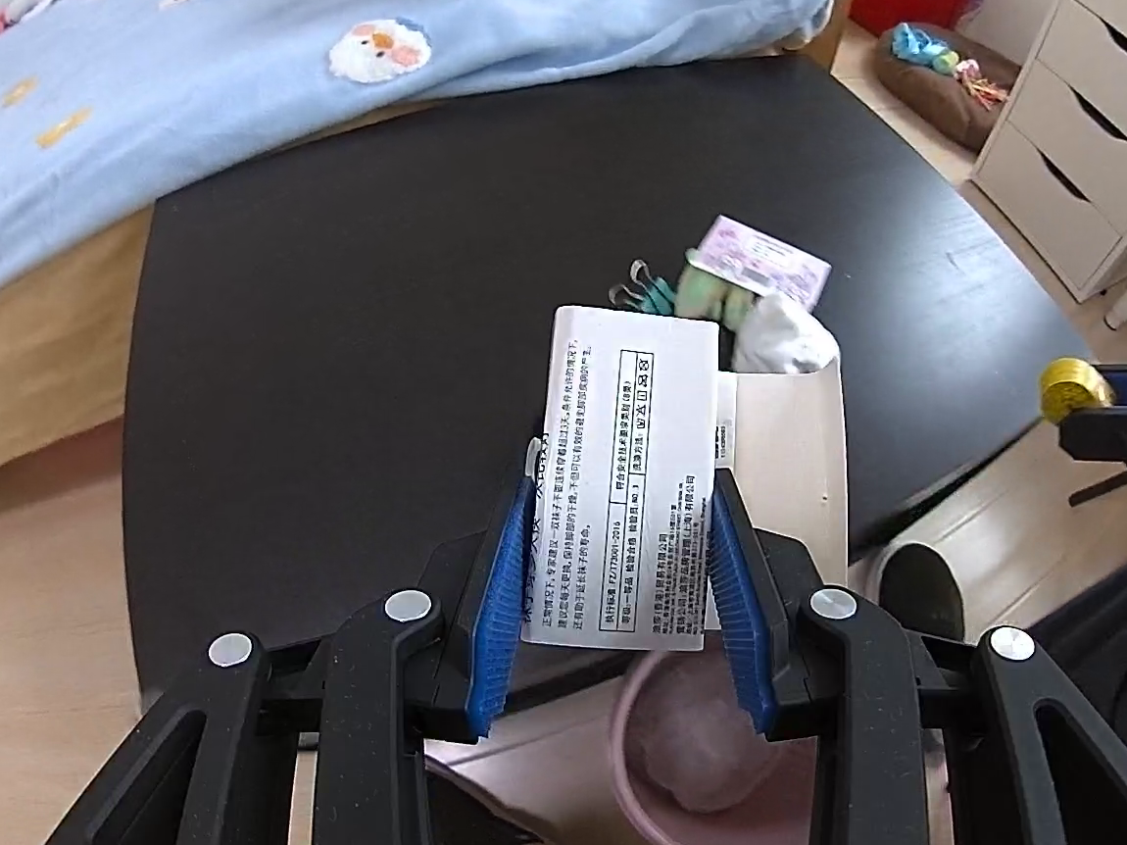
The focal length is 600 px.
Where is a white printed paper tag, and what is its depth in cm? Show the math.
Pixel: (627, 474)
Edges: (536, 474), (713, 488)
Span in the image = √((713 - 536)² + (488 - 474)²) = 178 px
Physical span ≈ 3.3 cm
Distance from the camera = focal length · physical span / span in the image = 600 · 3.3 / 178 = 11.1 cm
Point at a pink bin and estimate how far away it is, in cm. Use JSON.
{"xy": [710, 759], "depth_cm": 46.1}
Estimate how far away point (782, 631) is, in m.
0.073
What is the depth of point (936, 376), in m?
0.305
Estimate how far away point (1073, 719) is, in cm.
4.7
